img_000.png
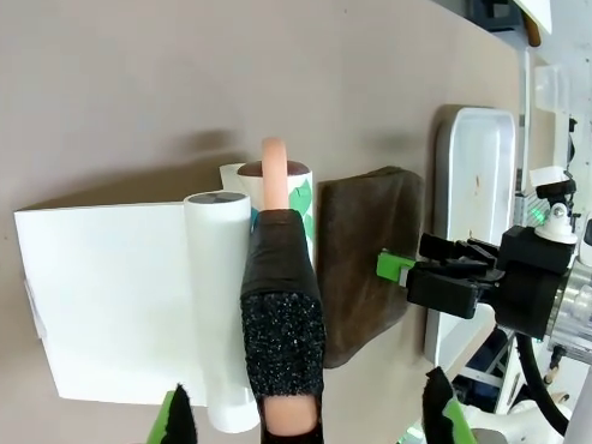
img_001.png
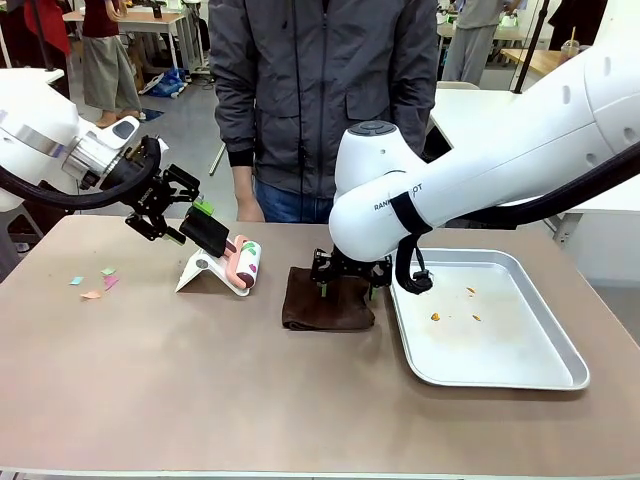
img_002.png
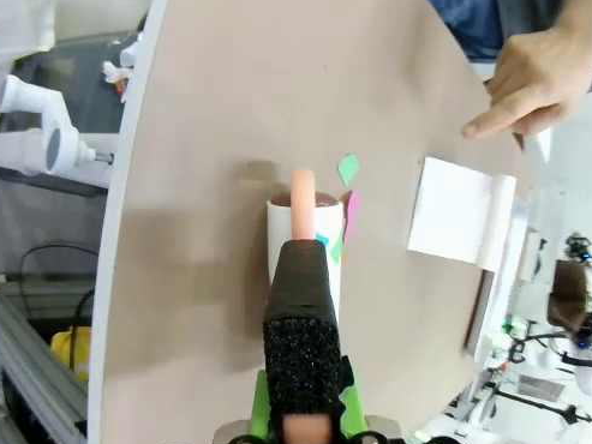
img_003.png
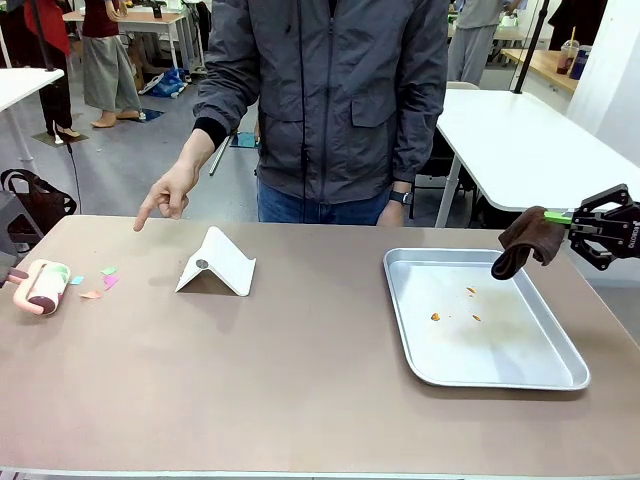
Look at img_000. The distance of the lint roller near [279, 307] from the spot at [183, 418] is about 51 millimetres.
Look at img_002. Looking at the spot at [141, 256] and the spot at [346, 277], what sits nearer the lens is the spot at [141, 256].
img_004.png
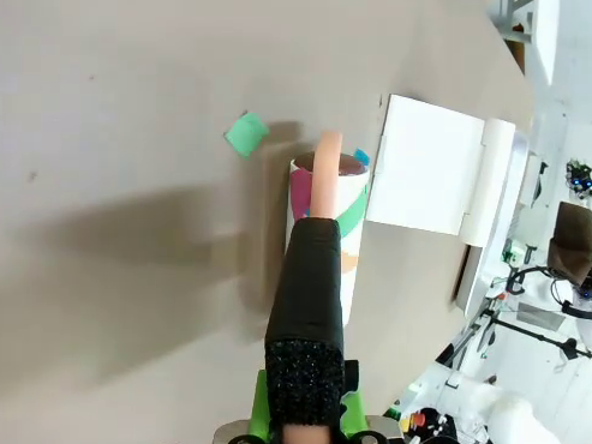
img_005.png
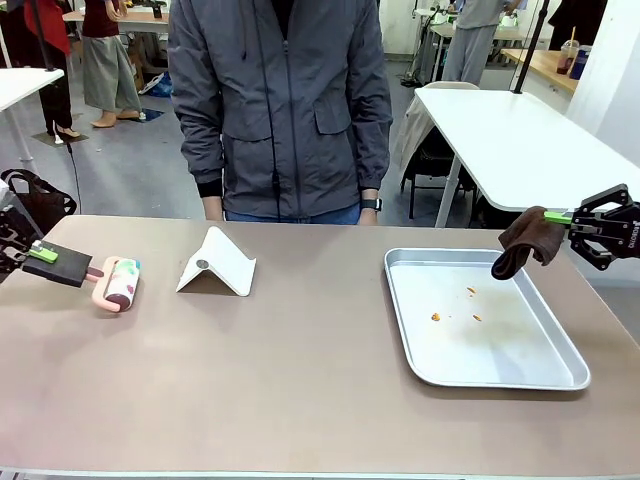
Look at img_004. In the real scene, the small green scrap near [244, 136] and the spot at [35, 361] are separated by 142 millimetres, point to point.
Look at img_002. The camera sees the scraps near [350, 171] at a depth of 336 millimetres.
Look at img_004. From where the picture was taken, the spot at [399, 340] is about 527 millimetres away.
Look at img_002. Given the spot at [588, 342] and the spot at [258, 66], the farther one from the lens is the spot at [588, 342].
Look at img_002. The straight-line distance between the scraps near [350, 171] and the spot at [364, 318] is 151 millimetres.
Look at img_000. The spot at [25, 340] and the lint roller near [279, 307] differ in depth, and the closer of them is the lint roller near [279, 307].
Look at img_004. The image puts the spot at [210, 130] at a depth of 193 millimetres.
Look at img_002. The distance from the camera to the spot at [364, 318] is 406 millimetres.
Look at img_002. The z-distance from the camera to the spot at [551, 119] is 341 millimetres.
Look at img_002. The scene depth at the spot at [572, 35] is 308 millimetres.
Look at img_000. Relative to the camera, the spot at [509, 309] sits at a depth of 335 millimetres.
